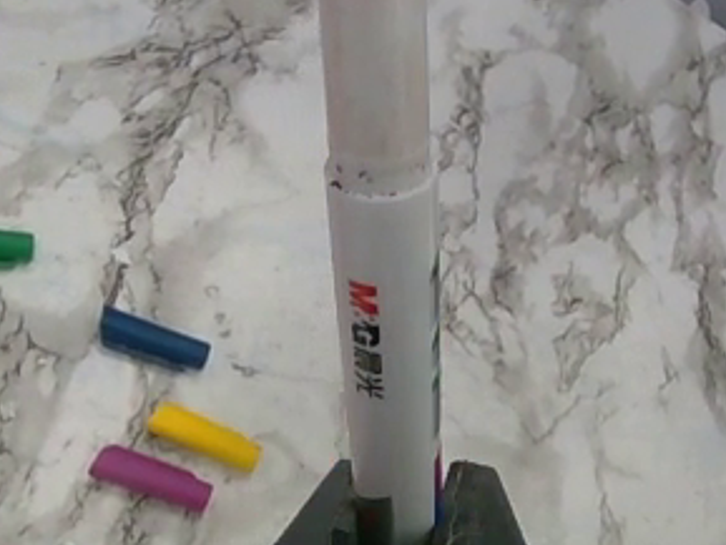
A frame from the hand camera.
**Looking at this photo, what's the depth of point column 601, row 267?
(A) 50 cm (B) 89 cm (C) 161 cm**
A

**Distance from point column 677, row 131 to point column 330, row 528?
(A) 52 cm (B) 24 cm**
A

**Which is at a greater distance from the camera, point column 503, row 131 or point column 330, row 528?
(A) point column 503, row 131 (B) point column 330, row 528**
A

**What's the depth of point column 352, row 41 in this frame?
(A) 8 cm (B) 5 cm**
A

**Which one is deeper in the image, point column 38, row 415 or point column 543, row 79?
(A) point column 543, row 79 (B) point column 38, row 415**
A

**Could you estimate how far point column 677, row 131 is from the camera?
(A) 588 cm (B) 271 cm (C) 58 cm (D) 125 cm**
C

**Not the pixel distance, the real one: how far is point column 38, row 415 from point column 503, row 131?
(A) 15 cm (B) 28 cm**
B

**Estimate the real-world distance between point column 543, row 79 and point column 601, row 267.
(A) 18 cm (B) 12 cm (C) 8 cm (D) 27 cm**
B

